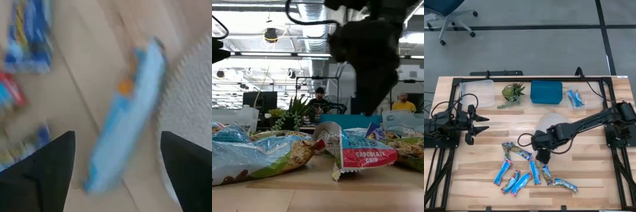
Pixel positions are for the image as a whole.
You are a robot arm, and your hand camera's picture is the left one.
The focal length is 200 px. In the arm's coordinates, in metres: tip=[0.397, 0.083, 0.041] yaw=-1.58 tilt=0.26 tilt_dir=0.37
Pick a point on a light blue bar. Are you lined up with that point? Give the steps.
Light blue bar: at (126, 116)
Where the gripper would land: (119, 128)
Gap right in the picture ≈ 0.004 m
Gap up in the picture ≈ 0.009 m
Picture right, in the arm's axes = (cos(yaw), sin(yaw)) = (cos(-1.58), sin(-1.58)) = (-0.009, -1.000)
Picture up, in the arm's axes = (-sin(yaw), cos(yaw)) = (1.000, -0.009)
Move = gap right × picture right + gap up × picture up = 0.004 × (-0.009, -1.000) + 0.009 × (1.000, -0.009) = (0.009, -0.004) m
Target = tip + move = (0.397, 0.083) + (0.009, -0.004) = (0.406, 0.079) m
Distance to move = √(0.009² + (-0.004)²) = 0.010 m
Lined up (within 0.02 m)? 0.010 < 0.02, so yes
